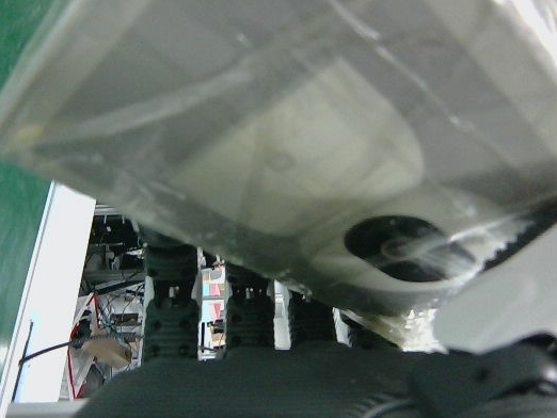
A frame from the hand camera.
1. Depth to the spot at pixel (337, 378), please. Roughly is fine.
About 9 cm.
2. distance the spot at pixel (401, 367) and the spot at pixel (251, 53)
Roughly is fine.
My estimate is 6 cm.
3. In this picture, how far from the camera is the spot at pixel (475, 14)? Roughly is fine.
About 7 cm.
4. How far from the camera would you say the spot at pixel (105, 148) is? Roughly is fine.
It's roughly 9 cm from the lens.
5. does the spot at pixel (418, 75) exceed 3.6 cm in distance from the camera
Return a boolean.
True
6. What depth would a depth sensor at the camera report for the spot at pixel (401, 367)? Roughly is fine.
The depth is 9 cm.
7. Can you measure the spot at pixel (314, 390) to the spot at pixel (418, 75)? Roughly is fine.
~5 cm
